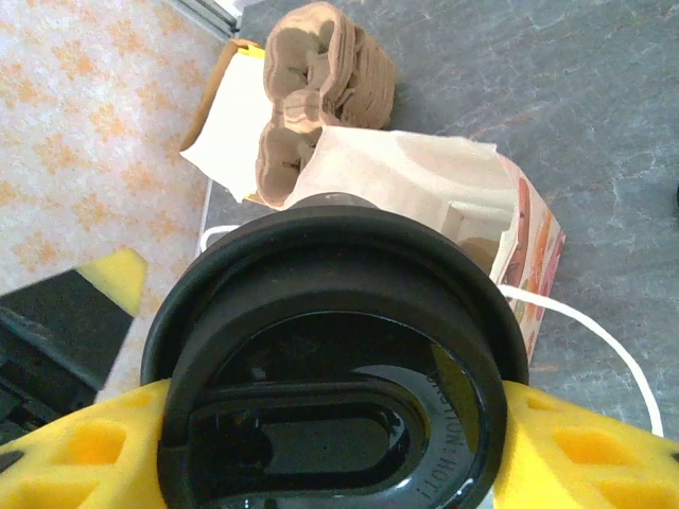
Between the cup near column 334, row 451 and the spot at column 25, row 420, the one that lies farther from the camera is the spot at column 25, row 420.
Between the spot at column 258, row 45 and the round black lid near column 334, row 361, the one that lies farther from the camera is the spot at column 258, row 45.
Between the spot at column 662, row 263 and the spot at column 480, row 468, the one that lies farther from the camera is the spot at column 662, row 263.
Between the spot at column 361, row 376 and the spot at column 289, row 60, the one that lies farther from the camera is the spot at column 289, row 60.
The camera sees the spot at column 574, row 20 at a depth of 436 mm.
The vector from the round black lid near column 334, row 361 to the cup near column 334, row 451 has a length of 20 mm.
